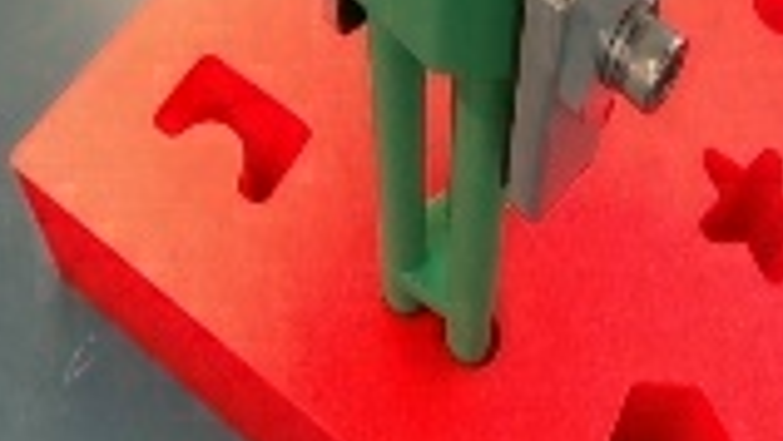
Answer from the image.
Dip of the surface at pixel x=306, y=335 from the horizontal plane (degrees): 1°
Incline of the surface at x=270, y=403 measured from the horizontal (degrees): 89°
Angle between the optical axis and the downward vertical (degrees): 33°
